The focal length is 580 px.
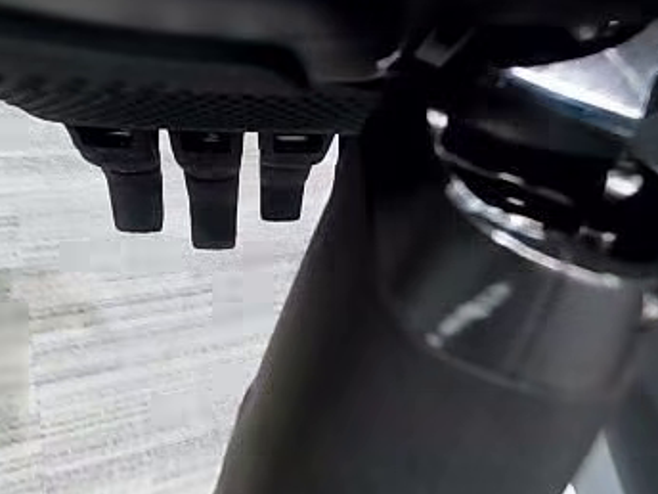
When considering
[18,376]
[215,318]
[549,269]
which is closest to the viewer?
[549,269]

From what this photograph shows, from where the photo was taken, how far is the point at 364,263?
2.54 inches

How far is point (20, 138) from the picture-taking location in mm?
614

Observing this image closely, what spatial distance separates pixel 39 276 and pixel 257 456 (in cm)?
59.2

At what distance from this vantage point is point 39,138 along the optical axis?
0.622m

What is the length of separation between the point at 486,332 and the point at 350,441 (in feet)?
0.071

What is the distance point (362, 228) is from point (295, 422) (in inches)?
1.04

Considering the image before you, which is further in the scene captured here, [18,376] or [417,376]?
[18,376]

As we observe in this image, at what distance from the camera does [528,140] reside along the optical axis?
6.2cm

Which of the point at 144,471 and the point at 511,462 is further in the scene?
the point at 144,471

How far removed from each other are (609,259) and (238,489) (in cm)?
6.0

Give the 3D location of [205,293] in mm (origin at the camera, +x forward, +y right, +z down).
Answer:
(671, -144, 53)

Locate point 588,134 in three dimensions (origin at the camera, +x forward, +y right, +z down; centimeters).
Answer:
(6.1, 2.7, -1.2)

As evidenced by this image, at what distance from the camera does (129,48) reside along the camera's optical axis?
5.9 cm

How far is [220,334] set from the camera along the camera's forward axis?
66.7 cm

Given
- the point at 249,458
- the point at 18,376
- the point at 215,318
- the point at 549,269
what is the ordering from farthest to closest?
the point at 215,318
the point at 18,376
the point at 249,458
the point at 549,269

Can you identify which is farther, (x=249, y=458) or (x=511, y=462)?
(x=249, y=458)

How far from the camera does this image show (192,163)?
13.9 centimetres

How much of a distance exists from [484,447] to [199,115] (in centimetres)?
6.0

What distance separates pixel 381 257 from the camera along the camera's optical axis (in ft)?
0.205

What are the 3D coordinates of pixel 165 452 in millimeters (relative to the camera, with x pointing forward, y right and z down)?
(614, -171, 212)

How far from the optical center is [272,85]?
6.8cm

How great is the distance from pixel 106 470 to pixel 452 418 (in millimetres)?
614
